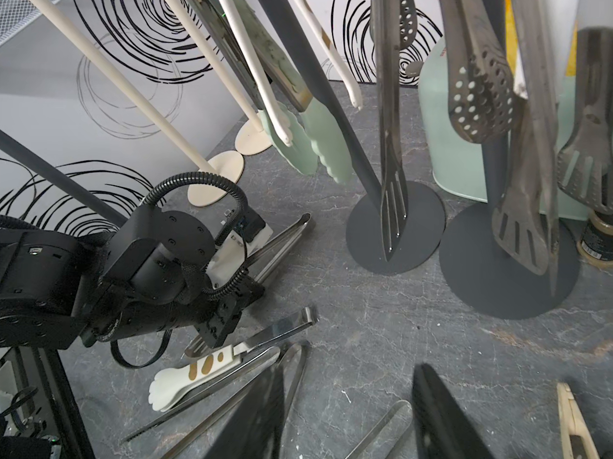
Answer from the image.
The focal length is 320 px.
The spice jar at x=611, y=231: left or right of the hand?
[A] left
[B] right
B
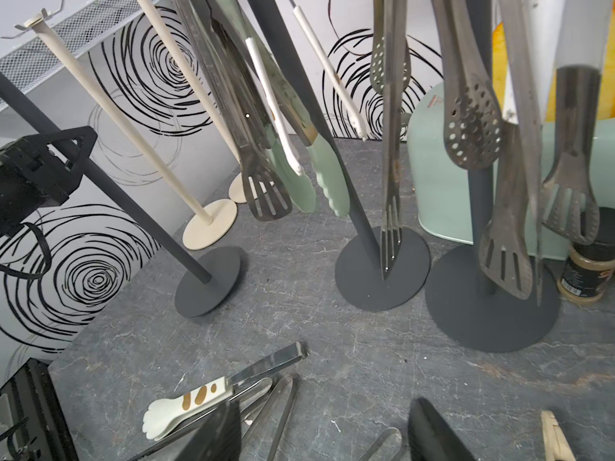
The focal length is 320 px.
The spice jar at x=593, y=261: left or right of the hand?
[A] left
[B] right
B
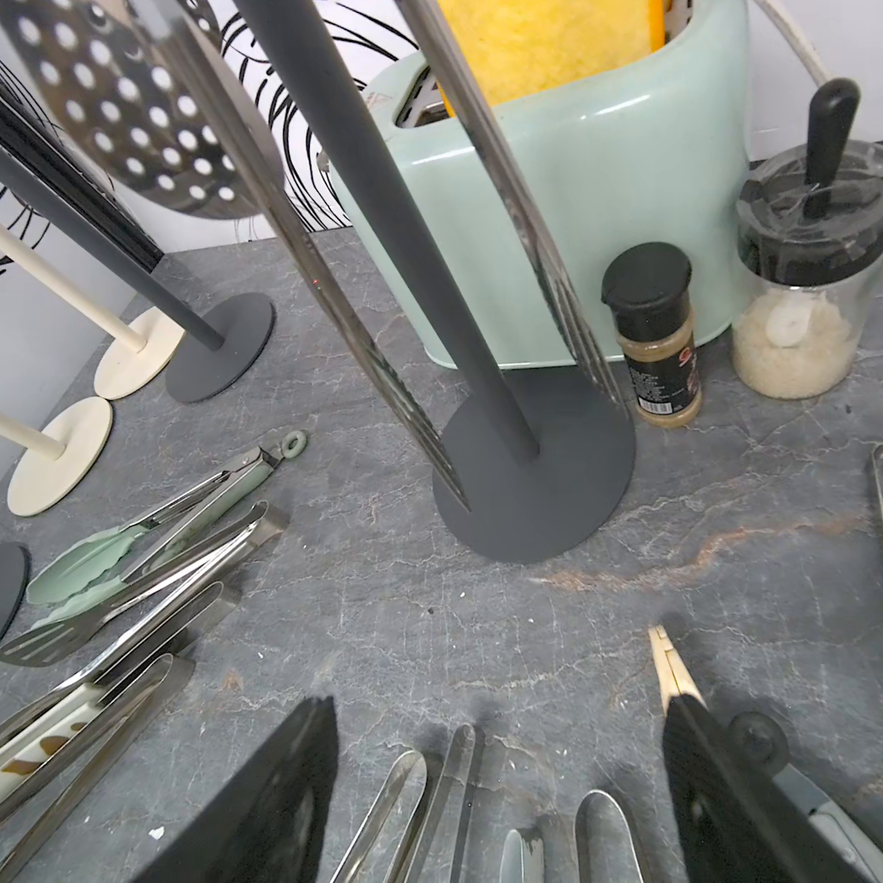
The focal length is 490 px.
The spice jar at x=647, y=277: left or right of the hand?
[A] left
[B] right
B
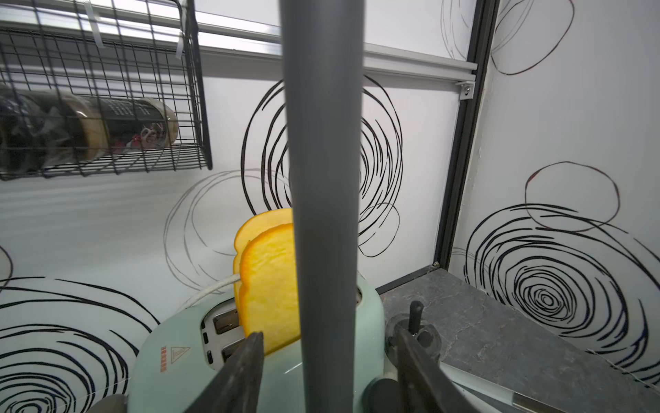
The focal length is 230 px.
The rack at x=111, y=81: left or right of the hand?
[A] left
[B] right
A
